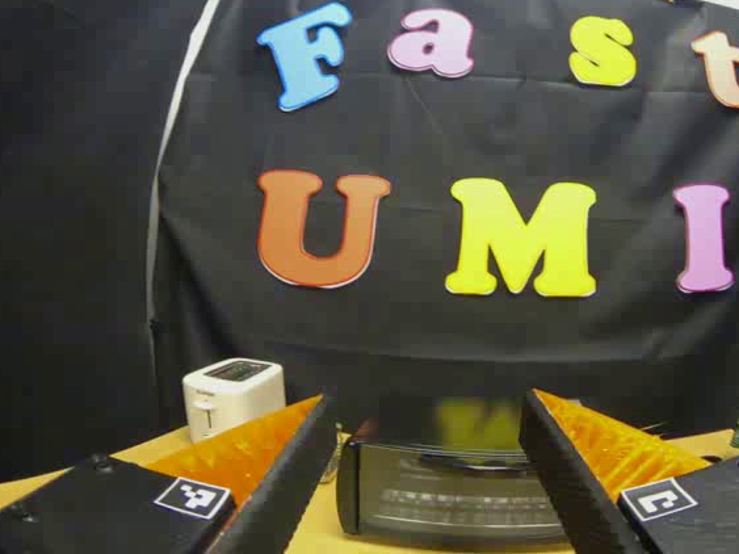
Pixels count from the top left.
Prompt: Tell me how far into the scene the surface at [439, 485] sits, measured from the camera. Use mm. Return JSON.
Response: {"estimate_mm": 365}

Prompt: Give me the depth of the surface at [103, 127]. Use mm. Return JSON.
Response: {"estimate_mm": 738}

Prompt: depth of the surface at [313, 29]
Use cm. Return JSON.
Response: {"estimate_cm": 94.7}

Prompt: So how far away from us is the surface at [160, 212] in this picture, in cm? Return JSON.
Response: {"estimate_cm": 90.5}

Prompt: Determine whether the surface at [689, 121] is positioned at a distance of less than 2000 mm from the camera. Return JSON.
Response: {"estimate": true}

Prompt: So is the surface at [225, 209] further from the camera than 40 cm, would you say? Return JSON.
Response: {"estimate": true}

